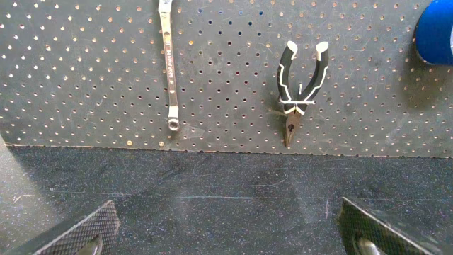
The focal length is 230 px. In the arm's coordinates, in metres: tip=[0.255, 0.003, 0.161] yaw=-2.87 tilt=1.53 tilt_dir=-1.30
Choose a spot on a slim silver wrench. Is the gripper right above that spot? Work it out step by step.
Slim silver wrench: pixel (164, 11)
Going straight down, the gripper lands: below the image
Gap right in the image ≈ -0.087 m
Gap up in the image ≈ 0.231 m
Image right, in the arm's axes = (cos(yaw), sin(yaw)) = (cos(-2.87), sin(-2.87)) = (-0.963, -0.268)
Image up, in the arm's axes = (-sin(yaw), cos(yaw)) = (0.268, -0.963)
Move = gap right · image right + gap up · image up = -0.087 · (-0.963, -0.268) + 0.231 · (0.268, -0.963) = (0.146, -0.199) m
Target = tip + move = (0.255, 0.003) + (0.146, -0.199) = (0.401, -0.196) m
Distance to move = √(0.146² + (-0.199)²) = 0.247 m
Lined up (within 0.02 m)? 0.247 ≥ 0.02, so no
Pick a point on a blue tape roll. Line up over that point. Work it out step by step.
Blue tape roll: pixel (434, 27)
Going straight down, the gripper lands: below the image
Gap right in the image ≈ 0.243 m
Gap up in the image ≈ 0.259 m
Image right, in the arm's axes = (cos(yaw), sin(yaw)) = (cos(-2.87), sin(-2.87)) = (-0.963, -0.268)
Image up, in the arm's axes = (-sin(yaw), cos(yaw)) = (0.268, -0.963)
Move = gap right · image right + gap up · image up = 0.243 · (-0.963, -0.268) + 0.259 · (0.268, -0.963) = (-0.165, -0.315) m
Target = tip + move = (0.255, 0.003) + (-0.165, -0.315) = (0.090, -0.312) m
Distance to move = √((-0.165)² + (-0.315)²) = 0.356 m
Lined up to begin with (within 0.02 m)? 0.356 ≥ 0.02, so no
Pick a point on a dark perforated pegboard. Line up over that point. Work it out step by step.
Dark perforated pegboard: pixel (83, 96)
Going straight down, the gripper lands: below the image
Gap right in the image ≈ -0.221 m
Gap up in the image ≈ 0.239 m
Image right, in the arm's axes = (cos(yaw), sin(yaw)) = (cos(-2.87), sin(-2.87)) = (-0.963, -0.268)
Image up, in the arm's axes = (-sin(yaw), cos(yaw)) = (0.268, -0.963)
Move = gap right · image right + gap up · image up = -0.221 · (-0.963, -0.268) + 0.239 · (0.268, -0.963) = (0.277, -0.171) m
Target = tip + move = (0.255, 0.003) + (0.277, -0.171) = (0.532, -0.168) m
Distance to move = √(0.277² + (-0.171)²) = 0.326 m
Lined up to begin with (within 0.02 m)? 0.326 ≥ 0.02, so no
